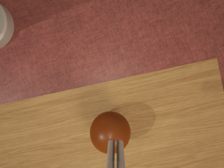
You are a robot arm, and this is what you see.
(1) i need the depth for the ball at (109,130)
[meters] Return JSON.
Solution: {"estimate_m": 0.221}
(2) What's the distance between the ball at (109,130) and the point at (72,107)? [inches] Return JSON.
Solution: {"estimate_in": 3.9}
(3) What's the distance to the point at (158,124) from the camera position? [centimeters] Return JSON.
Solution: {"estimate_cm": 28.5}
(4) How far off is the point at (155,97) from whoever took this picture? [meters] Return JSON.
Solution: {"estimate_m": 0.284}
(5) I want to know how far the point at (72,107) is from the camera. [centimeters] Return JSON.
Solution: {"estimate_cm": 28.5}
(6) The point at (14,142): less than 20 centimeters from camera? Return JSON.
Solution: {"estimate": false}
